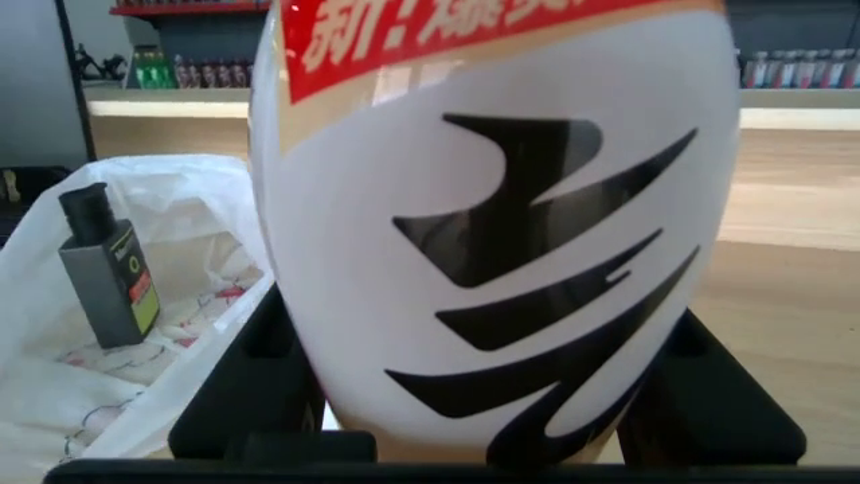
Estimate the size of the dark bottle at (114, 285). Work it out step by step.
Actual size ≈ 14.3 cm
Edge pixels: (75, 190), (138, 342)
Apparent size = √((138 - 75)² + (342 - 190)²) = 165 px
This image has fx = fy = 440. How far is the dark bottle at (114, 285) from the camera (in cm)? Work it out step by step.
Depth = focal length · actual size / apparent size = 440 · 14.3 / 165 = 38.1 cm
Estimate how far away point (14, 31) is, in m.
0.569
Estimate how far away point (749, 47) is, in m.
1.671
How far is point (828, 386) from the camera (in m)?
0.326
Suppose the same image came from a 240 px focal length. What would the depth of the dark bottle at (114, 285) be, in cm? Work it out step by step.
Depth = focal length · actual size / apparent size = 240 · 14.3 / 165 = 20.8 cm
